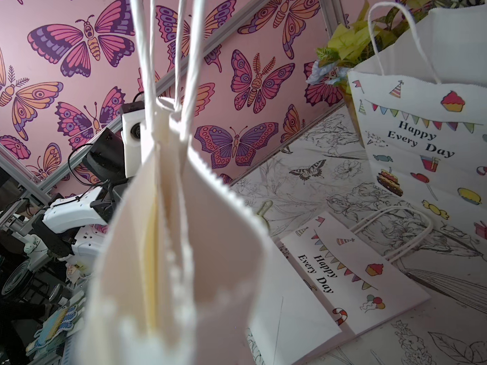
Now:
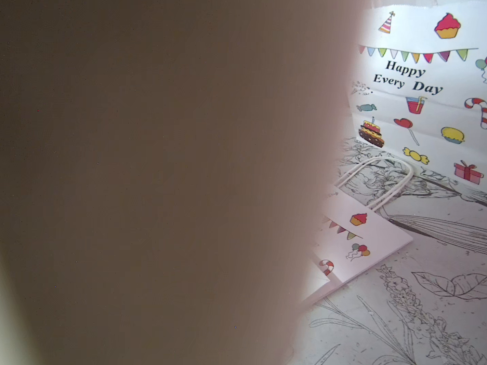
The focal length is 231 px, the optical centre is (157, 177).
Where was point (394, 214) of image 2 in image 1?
[412, 268]
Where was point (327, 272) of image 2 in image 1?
[340, 321]
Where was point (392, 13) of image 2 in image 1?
[401, 82]
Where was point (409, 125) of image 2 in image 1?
[426, 180]
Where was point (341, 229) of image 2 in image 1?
[356, 277]
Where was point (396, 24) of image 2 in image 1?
[406, 91]
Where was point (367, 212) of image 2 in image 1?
[383, 263]
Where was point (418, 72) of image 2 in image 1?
[429, 135]
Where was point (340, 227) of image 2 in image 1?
[355, 275]
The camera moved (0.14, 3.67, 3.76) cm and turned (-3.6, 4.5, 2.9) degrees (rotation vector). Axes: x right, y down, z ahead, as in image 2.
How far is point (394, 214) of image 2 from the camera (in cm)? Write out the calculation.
Match in image 1: (412, 268)
Lens distortion: small, but non-square pixels can throw off triangulation
Depth ≈ 38.5 cm
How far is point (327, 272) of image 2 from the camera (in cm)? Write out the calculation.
Match in image 1: (340, 321)
Lens distortion: small, but non-square pixels can throw off triangulation
Depth ≈ 38.9 cm
